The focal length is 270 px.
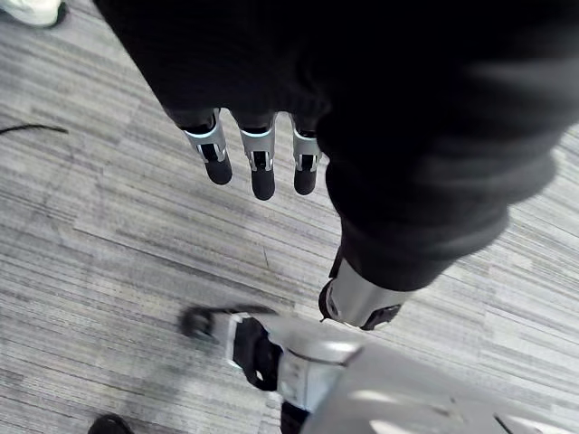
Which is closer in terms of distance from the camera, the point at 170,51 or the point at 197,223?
the point at 170,51

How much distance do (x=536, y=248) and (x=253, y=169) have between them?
0.919 m

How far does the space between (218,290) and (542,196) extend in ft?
3.140

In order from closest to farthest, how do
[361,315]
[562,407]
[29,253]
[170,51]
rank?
1. [170,51]
2. [361,315]
3. [29,253]
4. [562,407]

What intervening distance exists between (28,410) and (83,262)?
271mm

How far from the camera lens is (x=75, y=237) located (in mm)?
529

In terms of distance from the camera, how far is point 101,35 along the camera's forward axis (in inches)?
23.27

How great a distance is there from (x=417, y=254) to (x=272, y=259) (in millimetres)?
530

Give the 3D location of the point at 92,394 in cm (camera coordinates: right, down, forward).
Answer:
(-37.5, 30.5, 49.3)

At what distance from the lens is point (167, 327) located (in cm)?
53.4

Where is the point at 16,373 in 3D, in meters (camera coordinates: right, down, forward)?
(-0.504, 0.262, 0.474)

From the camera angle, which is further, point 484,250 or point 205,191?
point 484,250

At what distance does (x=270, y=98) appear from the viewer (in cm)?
8.4

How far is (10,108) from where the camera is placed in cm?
53.6

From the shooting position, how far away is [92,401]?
49.1 centimetres

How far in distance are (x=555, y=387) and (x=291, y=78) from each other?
3.425ft

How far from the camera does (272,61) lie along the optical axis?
6.5cm

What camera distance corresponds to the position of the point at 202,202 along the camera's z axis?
58.6cm

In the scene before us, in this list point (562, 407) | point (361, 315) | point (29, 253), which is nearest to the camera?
point (361, 315)

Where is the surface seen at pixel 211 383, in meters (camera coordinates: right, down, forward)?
(-0.170, 0.307, 0.534)

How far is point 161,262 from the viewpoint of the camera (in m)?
0.551

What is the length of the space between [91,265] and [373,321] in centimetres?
58.9

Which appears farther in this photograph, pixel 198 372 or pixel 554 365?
pixel 554 365
